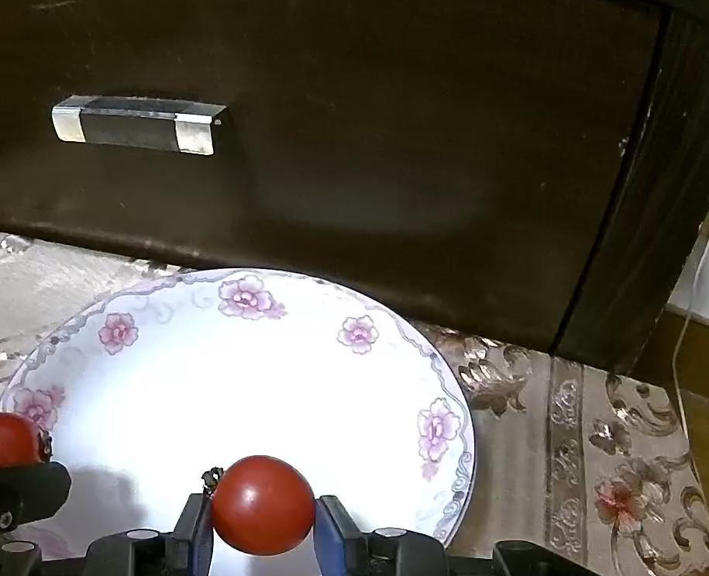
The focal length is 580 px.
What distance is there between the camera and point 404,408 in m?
0.227

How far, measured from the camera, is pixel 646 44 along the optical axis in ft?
0.644

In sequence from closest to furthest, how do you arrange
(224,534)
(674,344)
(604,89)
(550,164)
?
(224,534)
(604,89)
(550,164)
(674,344)

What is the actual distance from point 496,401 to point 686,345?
57.0 cm

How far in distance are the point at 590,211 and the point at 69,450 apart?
24.2 cm

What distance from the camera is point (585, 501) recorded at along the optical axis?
220mm

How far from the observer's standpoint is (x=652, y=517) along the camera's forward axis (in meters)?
0.214

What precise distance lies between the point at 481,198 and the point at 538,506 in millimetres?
134

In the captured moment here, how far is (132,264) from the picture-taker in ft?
0.997

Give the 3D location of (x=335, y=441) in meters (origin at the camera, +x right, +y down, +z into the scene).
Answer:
(-0.007, 0.061, 0.222)

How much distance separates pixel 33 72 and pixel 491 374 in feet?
0.925

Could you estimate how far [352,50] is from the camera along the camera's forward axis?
0.229 m

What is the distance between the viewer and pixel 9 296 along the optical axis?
0.279m

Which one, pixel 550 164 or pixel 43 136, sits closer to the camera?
pixel 550 164

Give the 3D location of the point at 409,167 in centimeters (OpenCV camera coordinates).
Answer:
(2.5, -5.4, 25.3)

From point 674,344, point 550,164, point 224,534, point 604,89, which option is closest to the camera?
point 224,534

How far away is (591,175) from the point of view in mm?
234

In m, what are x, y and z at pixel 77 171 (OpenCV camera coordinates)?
(-0.150, -0.069, 0.289)

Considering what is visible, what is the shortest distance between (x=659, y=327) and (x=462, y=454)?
1.994 ft

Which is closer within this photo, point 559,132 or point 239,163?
point 559,132

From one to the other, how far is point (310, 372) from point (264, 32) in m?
0.150

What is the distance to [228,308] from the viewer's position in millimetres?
263

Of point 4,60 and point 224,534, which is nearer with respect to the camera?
point 224,534
